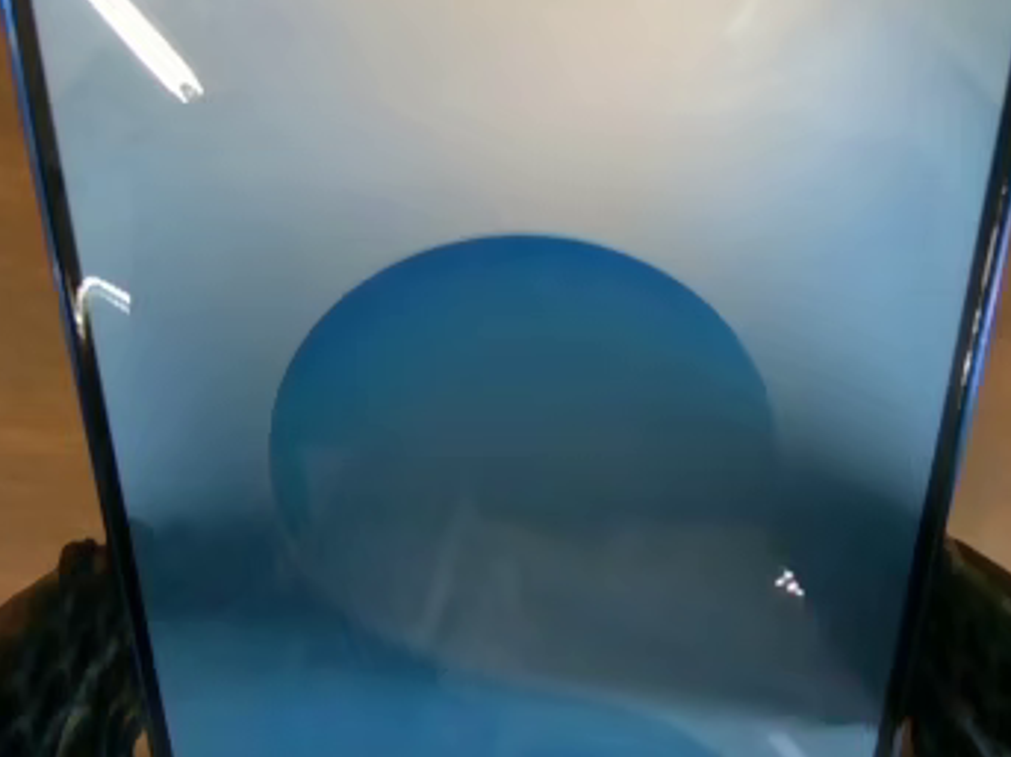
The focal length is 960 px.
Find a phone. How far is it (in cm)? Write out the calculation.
Location: (526, 134)
Opposite edges: (66, 319), (985, 319)
Size in the image = 985 − 66 = 919 px
Physical size ≈ 7.5 cm
Distance from the camera = focal length × physical size ÷ size in the image = 960 × 7.5 ÷ 919 = 7.8 cm
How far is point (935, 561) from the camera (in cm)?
8.7
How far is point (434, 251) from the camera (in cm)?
7.6
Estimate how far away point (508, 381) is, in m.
0.080
